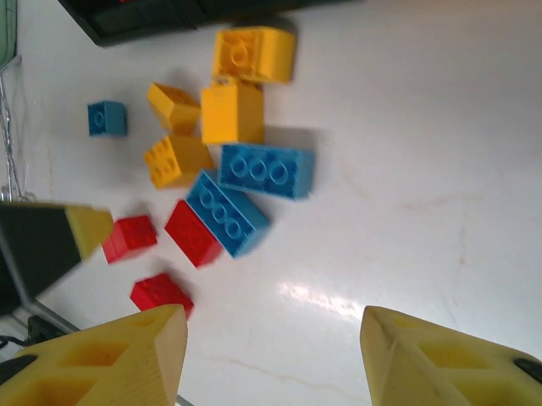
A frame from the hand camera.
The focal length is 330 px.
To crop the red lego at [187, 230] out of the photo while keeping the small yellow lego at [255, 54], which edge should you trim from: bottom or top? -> bottom
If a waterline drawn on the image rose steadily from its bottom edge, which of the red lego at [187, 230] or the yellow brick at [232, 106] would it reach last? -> the yellow brick
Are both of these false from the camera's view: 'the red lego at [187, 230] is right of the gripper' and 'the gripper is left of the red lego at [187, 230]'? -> yes
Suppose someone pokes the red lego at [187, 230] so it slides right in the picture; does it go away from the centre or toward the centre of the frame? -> toward the centre
